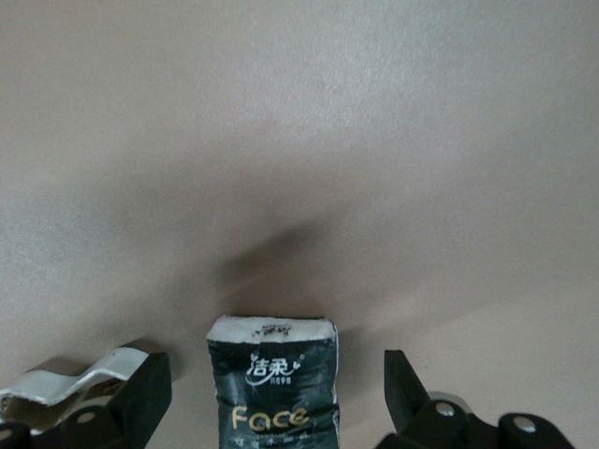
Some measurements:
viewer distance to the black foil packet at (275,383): 14.8 centimetres
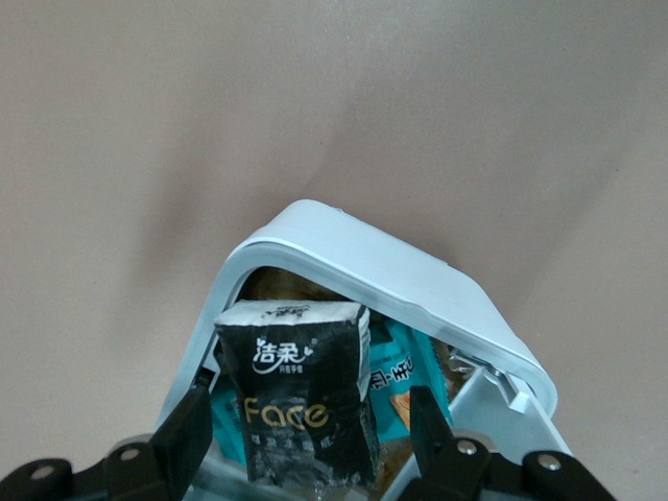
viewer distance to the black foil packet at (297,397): 15.0 centimetres
